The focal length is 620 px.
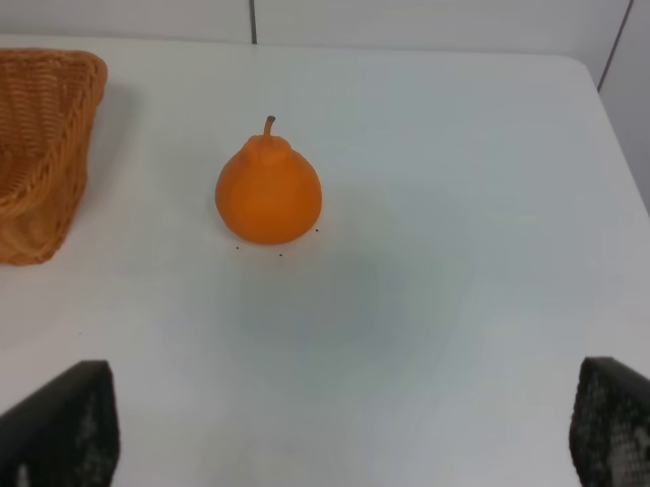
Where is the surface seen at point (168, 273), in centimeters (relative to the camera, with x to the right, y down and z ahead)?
(-12.3, 2.2, 47.9)

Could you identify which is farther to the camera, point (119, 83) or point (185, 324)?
point (119, 83)

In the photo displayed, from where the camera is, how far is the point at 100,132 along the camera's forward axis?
1.933ft

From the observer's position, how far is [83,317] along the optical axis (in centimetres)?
45.3

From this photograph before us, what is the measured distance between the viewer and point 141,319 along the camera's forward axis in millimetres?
452

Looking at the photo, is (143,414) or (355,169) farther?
(355,169)

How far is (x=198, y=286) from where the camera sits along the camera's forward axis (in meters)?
0.472

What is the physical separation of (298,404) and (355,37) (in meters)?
0.440

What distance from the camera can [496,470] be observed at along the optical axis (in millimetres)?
382

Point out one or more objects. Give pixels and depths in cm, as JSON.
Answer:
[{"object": "orange", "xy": [269, 189], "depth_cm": 45.9}]

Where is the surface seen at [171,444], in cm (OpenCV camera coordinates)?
(-9.8, 12.6, 39.1)

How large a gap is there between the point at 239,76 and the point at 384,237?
26.5 centimetres

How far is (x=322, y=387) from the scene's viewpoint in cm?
41.8

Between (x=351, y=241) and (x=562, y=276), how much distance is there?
16.5 cm

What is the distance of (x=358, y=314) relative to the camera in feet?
1.500

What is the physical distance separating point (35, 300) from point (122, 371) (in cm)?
9.7

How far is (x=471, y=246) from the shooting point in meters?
0.501

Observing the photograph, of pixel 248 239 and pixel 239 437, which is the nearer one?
pixel 239 437
